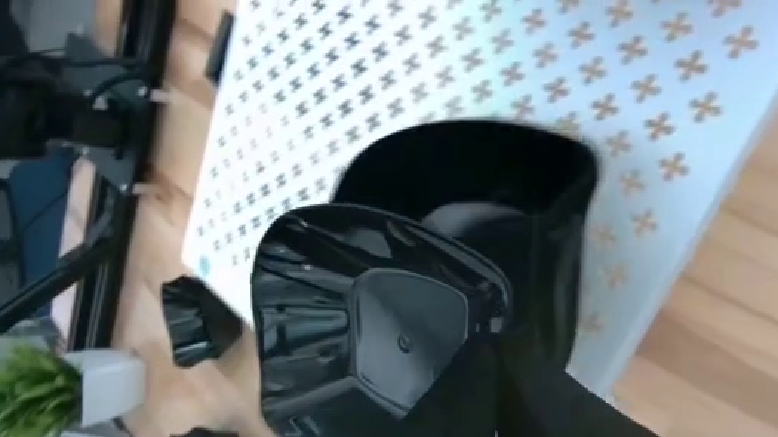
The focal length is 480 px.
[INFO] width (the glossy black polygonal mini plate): 2.0 inches.
